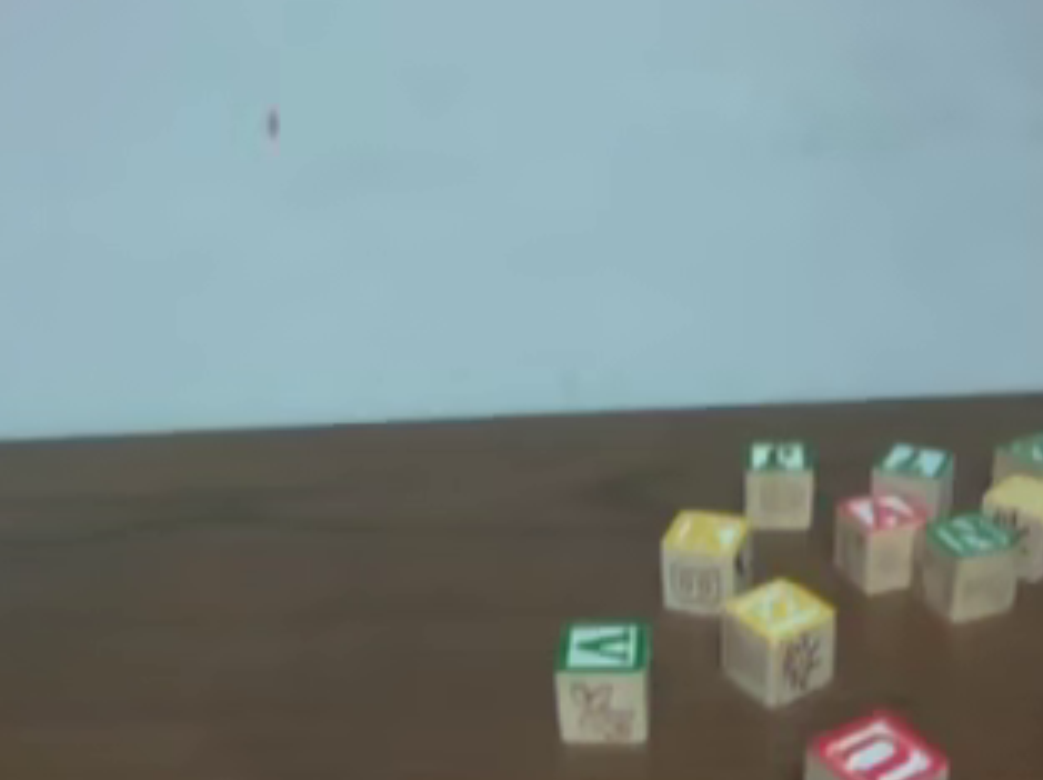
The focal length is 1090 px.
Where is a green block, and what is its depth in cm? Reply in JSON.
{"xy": [604, 645], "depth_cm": 37.2}
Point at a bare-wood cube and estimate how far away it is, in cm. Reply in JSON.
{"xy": [878, 775], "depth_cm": 30.8}
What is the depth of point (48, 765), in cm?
38.2
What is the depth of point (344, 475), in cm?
57.3
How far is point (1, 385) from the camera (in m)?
0.634
